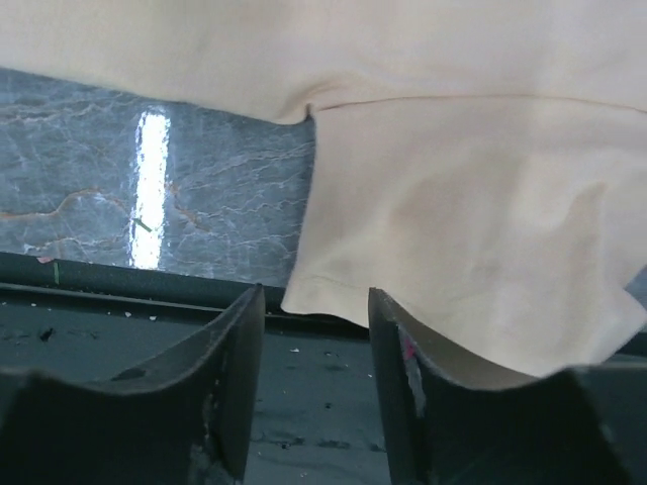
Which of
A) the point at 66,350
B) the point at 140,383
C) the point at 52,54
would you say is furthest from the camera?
the point at 66,350

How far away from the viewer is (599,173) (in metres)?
0.20

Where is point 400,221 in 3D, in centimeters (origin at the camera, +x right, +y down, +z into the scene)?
(3.8, -1.1, 19.2)

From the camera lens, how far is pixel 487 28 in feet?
0.58

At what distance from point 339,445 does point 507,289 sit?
0.12 m

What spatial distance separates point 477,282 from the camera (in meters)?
0.20

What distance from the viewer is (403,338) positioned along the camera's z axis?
9.4cm

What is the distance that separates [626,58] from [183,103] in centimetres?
20.8

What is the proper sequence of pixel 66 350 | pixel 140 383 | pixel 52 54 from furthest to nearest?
pixel 66 350 → pixel 52 54 → pixel 140 383

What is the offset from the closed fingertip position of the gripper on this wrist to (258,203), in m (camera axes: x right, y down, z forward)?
(-0.027, -0.039, 0.035)

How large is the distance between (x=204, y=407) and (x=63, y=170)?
14.9 centimetres

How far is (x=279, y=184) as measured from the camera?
183mm

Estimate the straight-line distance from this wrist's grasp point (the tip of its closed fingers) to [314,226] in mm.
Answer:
49

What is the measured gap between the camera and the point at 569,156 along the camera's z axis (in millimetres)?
194

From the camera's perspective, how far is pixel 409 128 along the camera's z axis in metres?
0.18

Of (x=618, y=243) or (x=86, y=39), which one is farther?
(x=618, y=243)

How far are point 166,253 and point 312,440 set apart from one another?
0.408 ft

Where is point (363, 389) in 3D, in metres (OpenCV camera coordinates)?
(0.022, 0.077, 0.208)

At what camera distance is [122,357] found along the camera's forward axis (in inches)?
7.51

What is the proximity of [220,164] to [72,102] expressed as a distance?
67 mm

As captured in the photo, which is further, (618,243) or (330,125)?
(618,243)

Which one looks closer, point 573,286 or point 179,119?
point 179,119

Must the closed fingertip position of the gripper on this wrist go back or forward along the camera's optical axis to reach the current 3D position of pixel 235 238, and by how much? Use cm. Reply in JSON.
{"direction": "forward", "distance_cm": 3.7}

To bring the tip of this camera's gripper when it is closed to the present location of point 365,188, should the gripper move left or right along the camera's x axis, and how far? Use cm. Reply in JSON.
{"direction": "right", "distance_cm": 2.3}

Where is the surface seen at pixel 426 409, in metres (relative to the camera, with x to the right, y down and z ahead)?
(0.019, 0.030, 0.072)

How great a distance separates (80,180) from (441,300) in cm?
17.9

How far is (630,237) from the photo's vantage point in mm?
206
